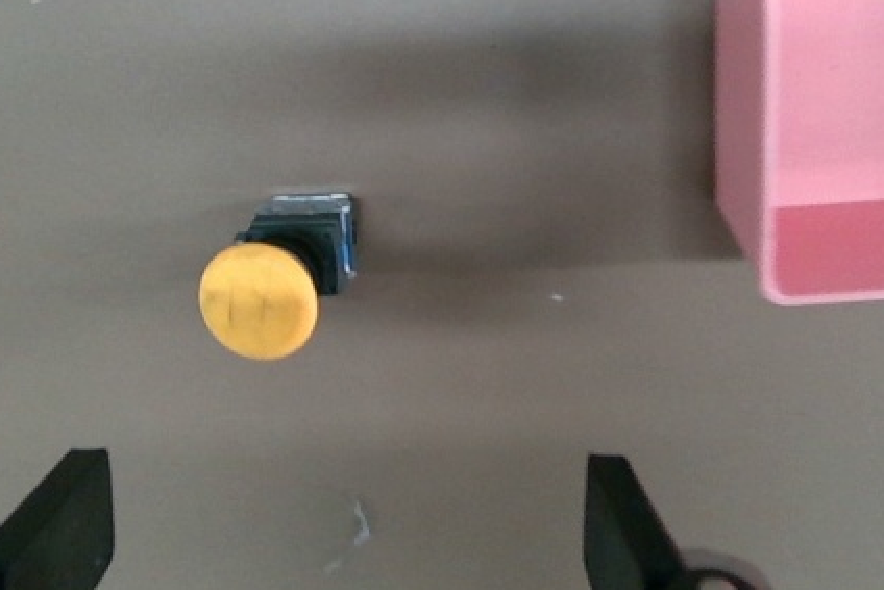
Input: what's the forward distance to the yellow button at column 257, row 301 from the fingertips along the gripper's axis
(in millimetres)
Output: The yellow button at column 257, row 301 is 90 millimetres ahead.
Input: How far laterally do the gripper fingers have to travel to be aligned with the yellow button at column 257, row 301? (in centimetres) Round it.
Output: For the yellow button at column 257, row 301: 4 centimetres to the left.
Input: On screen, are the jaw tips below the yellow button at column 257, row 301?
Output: Yes.
